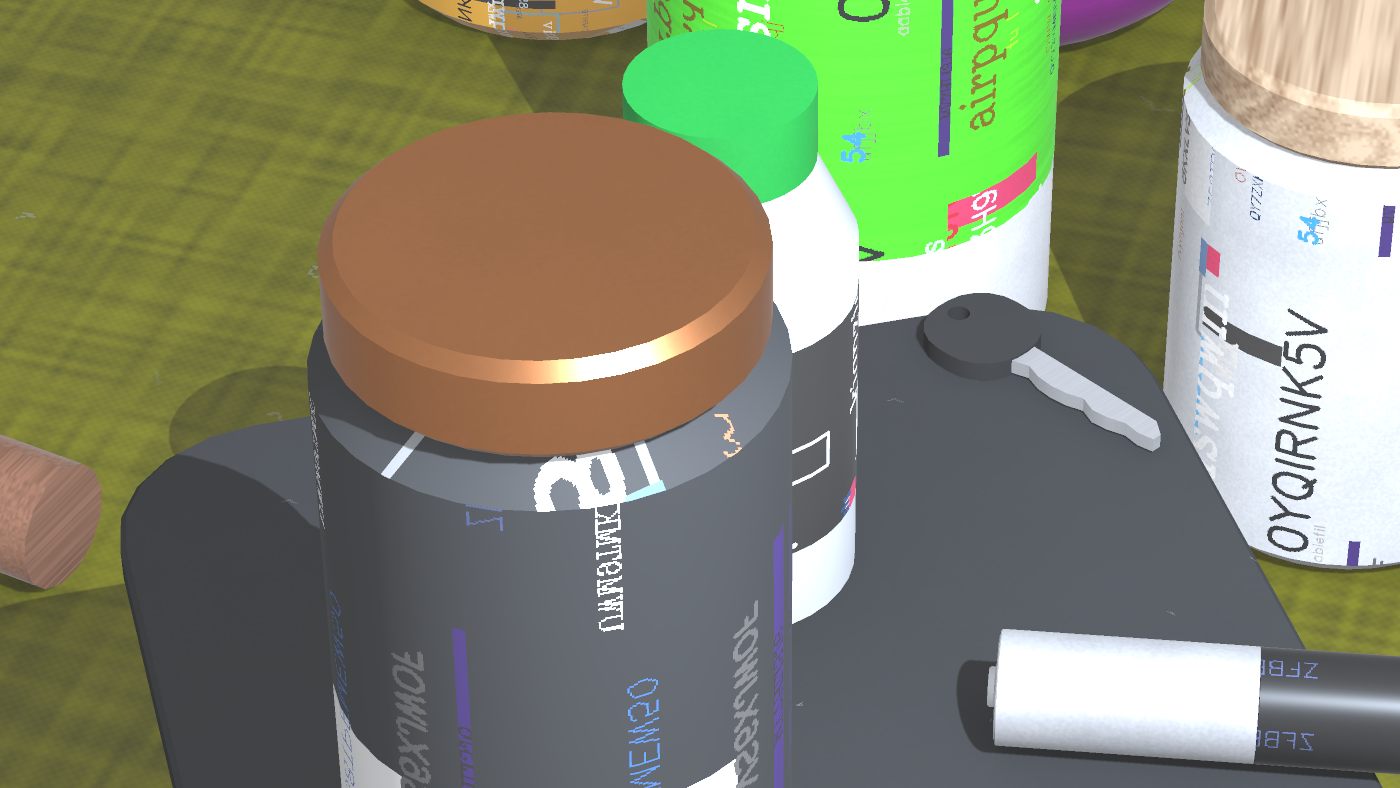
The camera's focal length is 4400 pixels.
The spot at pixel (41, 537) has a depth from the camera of 894 millimeters.
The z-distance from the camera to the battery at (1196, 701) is 678 millimeters.
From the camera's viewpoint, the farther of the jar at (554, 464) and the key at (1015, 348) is the key.
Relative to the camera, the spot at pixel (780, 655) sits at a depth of 587 millimeters.
